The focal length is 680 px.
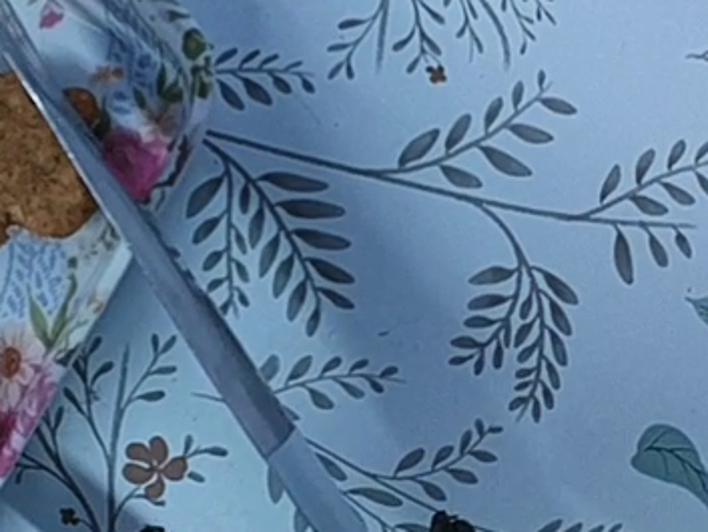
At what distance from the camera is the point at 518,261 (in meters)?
0.131

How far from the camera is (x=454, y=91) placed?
0.134 m

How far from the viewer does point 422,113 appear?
134mm

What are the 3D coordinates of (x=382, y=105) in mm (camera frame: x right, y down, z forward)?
(6, -32, 134)

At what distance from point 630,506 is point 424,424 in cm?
4.7

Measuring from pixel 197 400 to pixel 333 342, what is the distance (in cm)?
2.9

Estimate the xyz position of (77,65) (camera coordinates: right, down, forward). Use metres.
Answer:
(-0.060, -0.043, 0.135)

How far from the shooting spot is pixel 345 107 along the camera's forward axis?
13.5cm

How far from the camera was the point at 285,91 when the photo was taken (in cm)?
13.5

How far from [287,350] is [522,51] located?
0.077m

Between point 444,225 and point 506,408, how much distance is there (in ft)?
0.123

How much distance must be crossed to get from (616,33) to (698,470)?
0.093 metres

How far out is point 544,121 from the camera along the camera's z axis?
0.437 ft

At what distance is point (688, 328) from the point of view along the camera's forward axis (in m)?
0.129

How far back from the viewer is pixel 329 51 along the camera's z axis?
5.34 inches

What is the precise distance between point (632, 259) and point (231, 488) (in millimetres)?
91

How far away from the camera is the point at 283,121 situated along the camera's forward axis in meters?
0.135

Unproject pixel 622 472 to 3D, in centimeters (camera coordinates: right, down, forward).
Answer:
(5.4, 4.2, 12.7)
